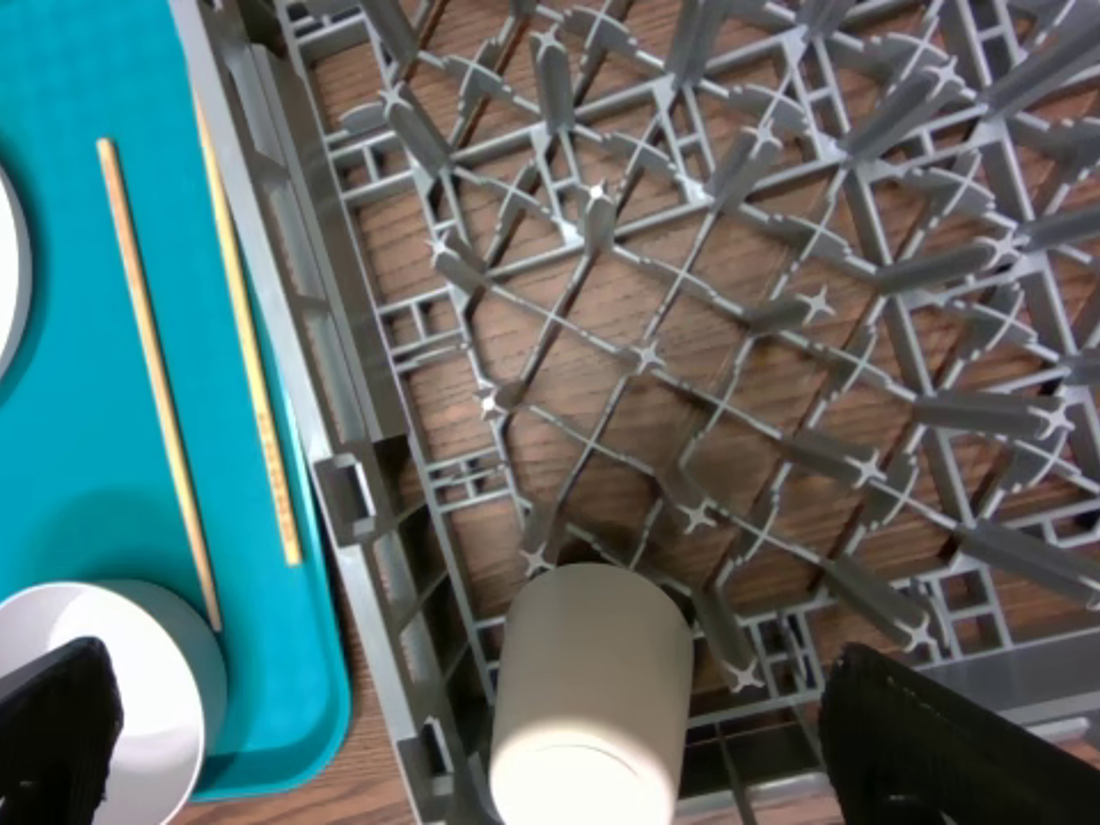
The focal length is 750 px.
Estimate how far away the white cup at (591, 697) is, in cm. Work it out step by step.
True span ≈ 6.3 cm
Edge pixels: (497, 688), (687, 707)
Apparent span = √((687 − 497)² + (707 − 688)²) = 191 px
Depth = focal length × true span ÷ apparent span = 750 × 6.3 ÷ 191 = 24.7 cm
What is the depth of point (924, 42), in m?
0.28
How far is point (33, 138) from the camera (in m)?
0.36
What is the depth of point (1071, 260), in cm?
28.0
